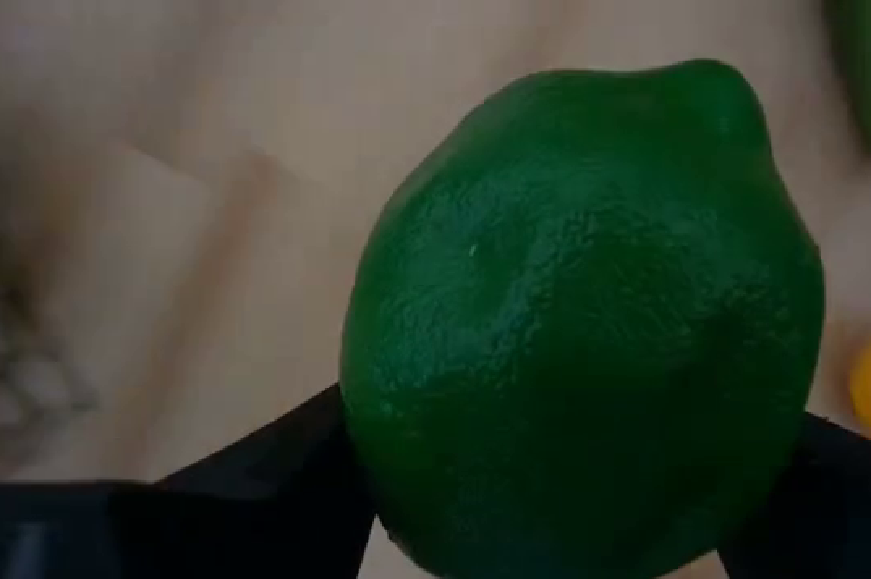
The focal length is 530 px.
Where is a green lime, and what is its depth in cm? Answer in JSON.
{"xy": [582, 324], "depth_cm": 6.1}
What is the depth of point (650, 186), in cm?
6.1
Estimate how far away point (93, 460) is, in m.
0.25
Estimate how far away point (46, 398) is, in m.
0.24
